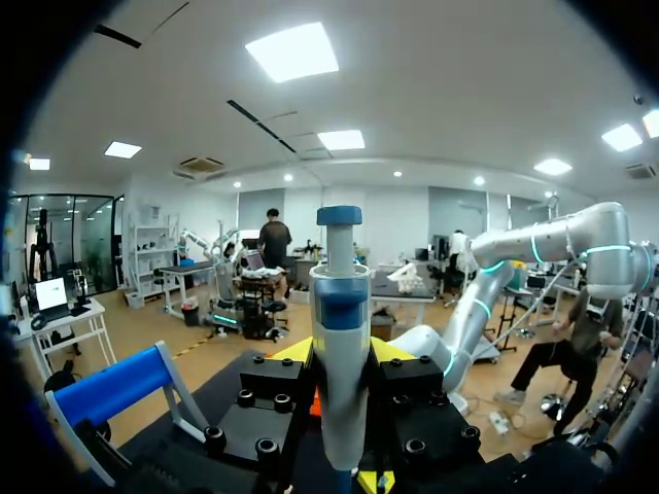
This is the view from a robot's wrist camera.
| camera range to the pipette at (x=340, y=360) | 0.09 m. |
| distance camera to the surface at (x=188, y=183) | 4.07 m. |
| the surface at (x=330, y=183) distance to camera | 5.14 m. |
| the surface at (x=295, y=145) distance from lens | 3.05 m. |
| the surface at (x=188, y=183) / the pipette at (x=340, y=360) distance | 5.65 m. |
| line length the surface at (x=183, y=129) to the surface at (x=330, y=183) | 3.69 m. |
